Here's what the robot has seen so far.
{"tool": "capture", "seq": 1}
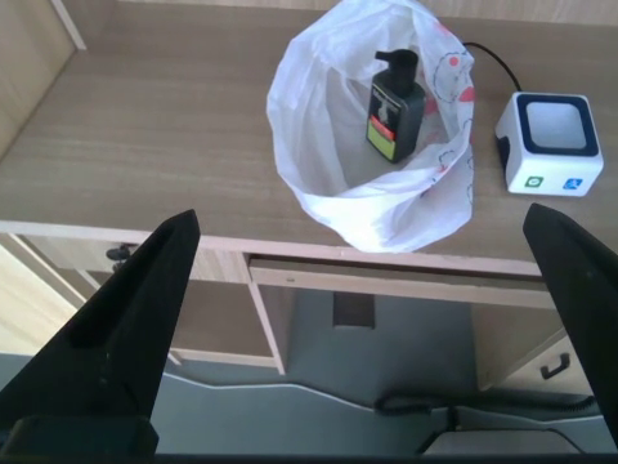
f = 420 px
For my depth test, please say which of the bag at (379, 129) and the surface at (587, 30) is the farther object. surface at (587, 30)
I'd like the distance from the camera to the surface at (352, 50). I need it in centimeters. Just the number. 54.6
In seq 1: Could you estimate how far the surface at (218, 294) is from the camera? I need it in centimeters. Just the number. 103.3
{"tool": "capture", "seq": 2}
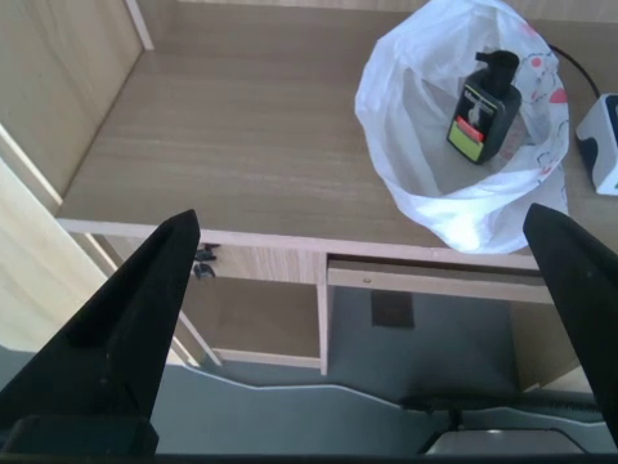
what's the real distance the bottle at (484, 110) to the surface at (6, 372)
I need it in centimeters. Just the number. 125.9
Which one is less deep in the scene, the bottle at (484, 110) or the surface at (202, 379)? bottle at (484, 110)
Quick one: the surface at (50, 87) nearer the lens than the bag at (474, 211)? No.
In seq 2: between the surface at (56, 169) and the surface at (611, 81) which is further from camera surface at (611, 81)
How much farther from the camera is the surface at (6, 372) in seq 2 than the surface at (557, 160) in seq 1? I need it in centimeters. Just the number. 65.2
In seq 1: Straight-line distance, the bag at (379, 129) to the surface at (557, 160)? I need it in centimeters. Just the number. 19.4
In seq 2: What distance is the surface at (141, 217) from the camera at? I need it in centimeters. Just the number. 46.9
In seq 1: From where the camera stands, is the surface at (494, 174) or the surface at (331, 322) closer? surface at (494, 174)
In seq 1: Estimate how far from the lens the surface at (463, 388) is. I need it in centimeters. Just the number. 101.0
